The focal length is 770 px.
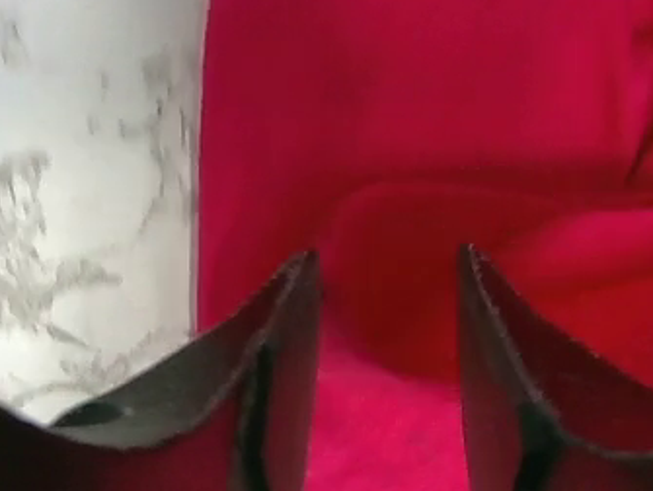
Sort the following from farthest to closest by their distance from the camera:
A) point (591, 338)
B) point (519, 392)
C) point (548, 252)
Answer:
point (591, 338), point (548, 252), point (519, 392)

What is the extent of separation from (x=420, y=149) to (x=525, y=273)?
4.9 cm

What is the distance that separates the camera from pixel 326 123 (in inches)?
6.72

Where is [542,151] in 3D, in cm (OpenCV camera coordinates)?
(5.5, -2.4, 19.0)

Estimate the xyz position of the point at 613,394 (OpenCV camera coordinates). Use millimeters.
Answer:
(29, 15, 77)

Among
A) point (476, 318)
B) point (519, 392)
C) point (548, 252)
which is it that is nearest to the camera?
point (519, 392)

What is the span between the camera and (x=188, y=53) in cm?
15.8

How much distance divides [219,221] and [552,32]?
0.293ft

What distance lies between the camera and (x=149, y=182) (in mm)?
172

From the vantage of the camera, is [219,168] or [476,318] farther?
[219,168]

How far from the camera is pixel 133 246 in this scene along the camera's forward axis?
0.180 meters

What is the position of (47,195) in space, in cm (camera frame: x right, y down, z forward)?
(-5.9, -1.1, 16.7)

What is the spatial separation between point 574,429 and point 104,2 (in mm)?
123

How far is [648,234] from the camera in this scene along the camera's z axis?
206mm

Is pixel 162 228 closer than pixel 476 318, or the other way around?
pixel 476 318

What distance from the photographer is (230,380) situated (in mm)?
85

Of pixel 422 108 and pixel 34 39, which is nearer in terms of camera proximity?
pixel 34 39

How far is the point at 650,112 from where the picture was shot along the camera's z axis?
192 mm

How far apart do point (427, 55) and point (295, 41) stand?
0.101ft

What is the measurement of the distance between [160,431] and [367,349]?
0.141 metres

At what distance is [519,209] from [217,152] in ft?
0.256

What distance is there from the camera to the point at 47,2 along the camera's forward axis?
14.5 centimetres

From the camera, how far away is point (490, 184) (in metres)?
0.191
